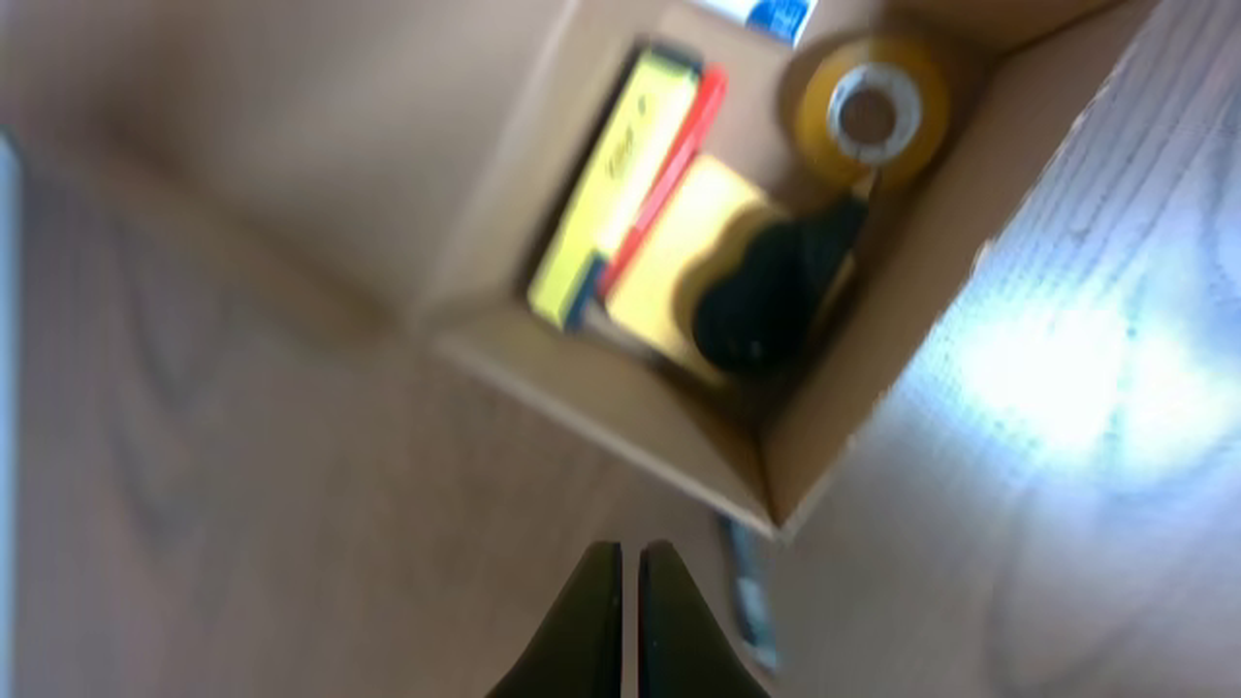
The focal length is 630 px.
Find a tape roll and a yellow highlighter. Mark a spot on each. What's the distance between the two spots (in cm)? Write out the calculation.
Tape roll: at (873, 109), depth ≈ 25.6 cm
Yellow highlighter: at (662, 86), depth ≈ 23.7 cm
Difference in the image plane ≈ 8.7 cm
Depth difference = 25.6 - 23.7 = 1.9 cm
Straight-line distance = √(difference in the image plane² + depth difference²) = √(8.7² + 1.9²) = 8.9 cm
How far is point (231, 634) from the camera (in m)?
0.369
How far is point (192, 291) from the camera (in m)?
0.322
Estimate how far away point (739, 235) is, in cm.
26.6
